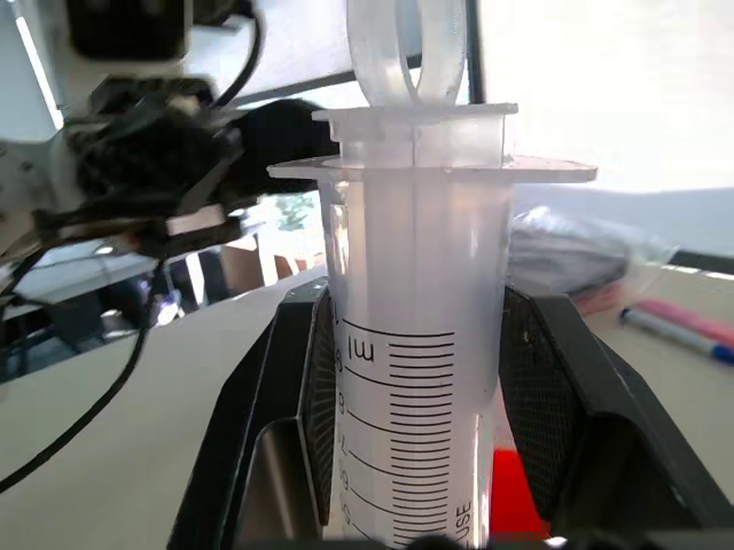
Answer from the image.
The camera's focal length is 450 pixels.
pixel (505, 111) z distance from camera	3 in.
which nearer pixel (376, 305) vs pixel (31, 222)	Pixel (376, 305).
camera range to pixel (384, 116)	3 in.
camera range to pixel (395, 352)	3 in.
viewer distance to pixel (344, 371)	4 in.
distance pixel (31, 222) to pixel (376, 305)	8 in.
